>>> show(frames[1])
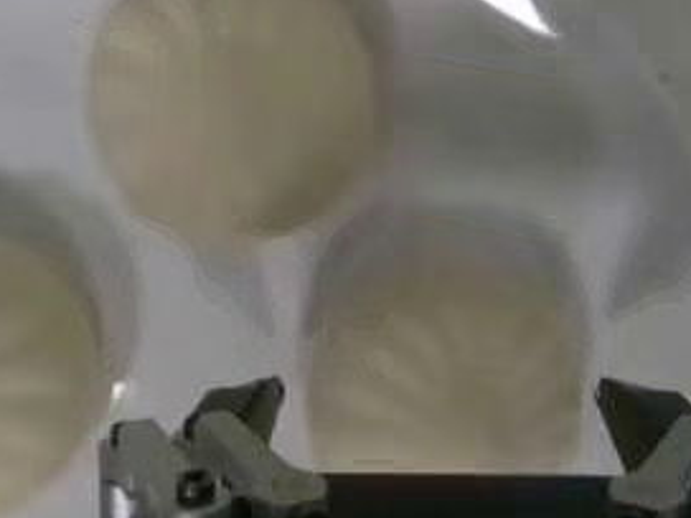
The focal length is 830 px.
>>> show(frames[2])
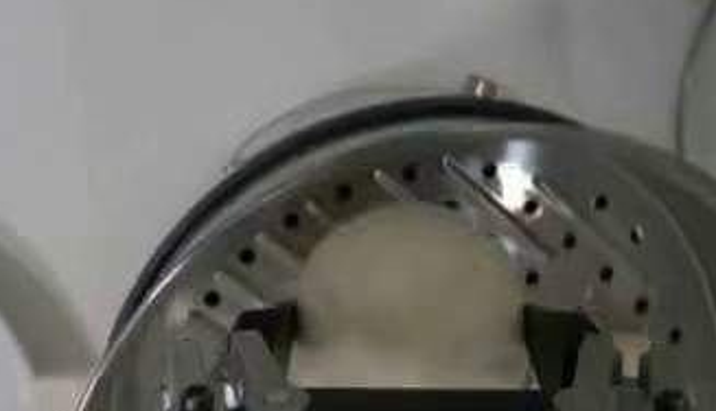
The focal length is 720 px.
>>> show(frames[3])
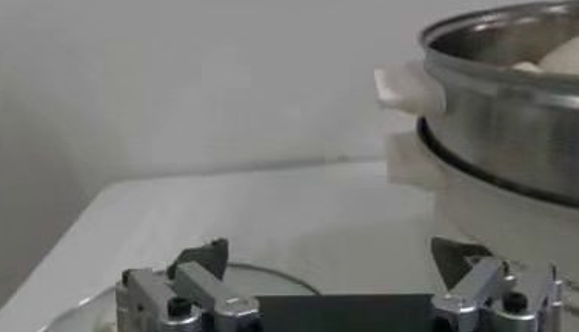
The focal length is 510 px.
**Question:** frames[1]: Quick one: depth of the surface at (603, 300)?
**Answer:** 0.257 m

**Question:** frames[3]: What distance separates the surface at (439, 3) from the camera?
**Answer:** 0.622 m

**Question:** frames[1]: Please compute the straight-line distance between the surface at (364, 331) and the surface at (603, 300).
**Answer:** 0.075 m

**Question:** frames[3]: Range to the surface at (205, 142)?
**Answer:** 0.711 m

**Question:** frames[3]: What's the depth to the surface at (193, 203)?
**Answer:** 0.646 m

